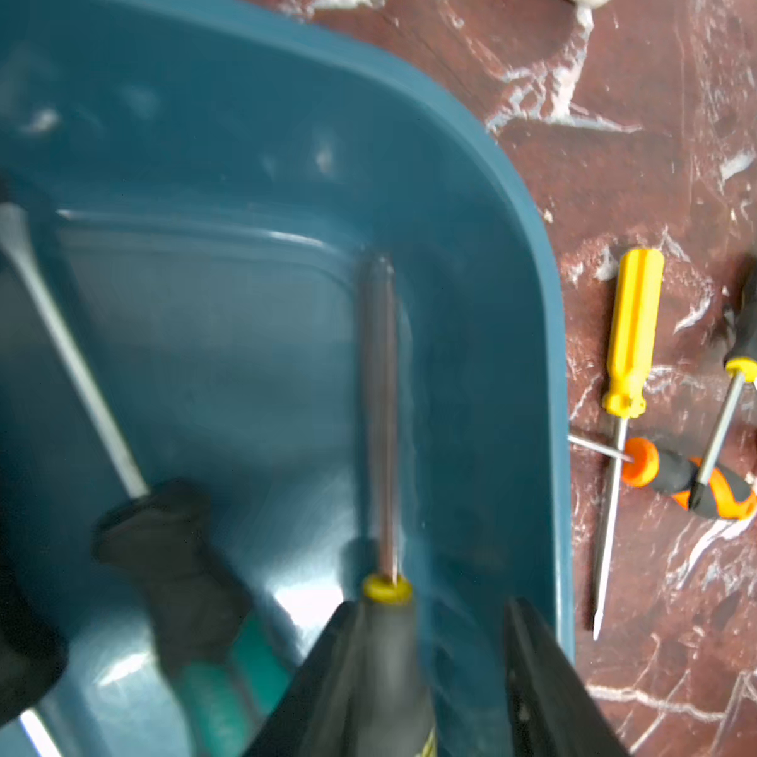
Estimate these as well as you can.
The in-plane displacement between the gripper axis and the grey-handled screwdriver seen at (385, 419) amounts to 16 mm left and 11 mm up.
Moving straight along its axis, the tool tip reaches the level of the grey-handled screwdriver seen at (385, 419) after 60 mm.
